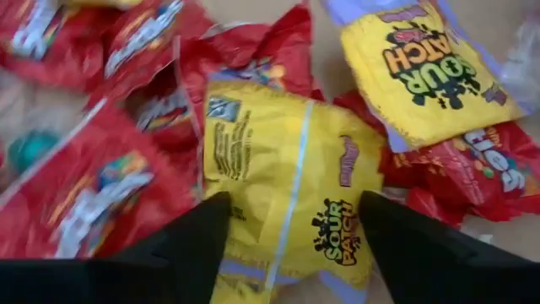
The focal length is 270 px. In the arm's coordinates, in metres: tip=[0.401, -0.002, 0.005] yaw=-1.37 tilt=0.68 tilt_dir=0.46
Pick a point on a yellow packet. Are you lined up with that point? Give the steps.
Yellow packet: pixel (291, 190)
Where the gripper would land if it went straight down: (298, 199)
Offset right in the image: about 0.000 m
Offset up in the image: about 0.001 m
Image right, in the arm's axes = (cos(yaw), sin(yaw)) = (cos(-1.37), sin(-1.37)) = (0.199, -0.980)
Image up, in the arm's axes = (-sin(yaw), cos(yaw)) = (0.980, 0.199)
Move = offset right * image right + offset up * image up = 0.000 * (0.199, -0.980) + 0.001 * (0.980, 0.199) = (0.001, 0.000) m
Goal = tip + move = (0.401, -0.002) + (0.001, 0.000) = (0.402, -0.002) m
Length of the move = sqrt(0.001^2 + 0.000^2) = 0.001 m
Lined up (within 0.02 m)? 0.001 < 0.02, so yes
